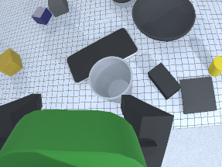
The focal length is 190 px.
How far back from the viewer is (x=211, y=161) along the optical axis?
2.739 feet

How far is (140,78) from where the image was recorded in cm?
38.0

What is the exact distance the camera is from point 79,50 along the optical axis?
42.3 cm

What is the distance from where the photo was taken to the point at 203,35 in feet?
1.229

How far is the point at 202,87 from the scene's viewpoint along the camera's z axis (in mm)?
340

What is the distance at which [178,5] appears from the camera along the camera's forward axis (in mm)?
392
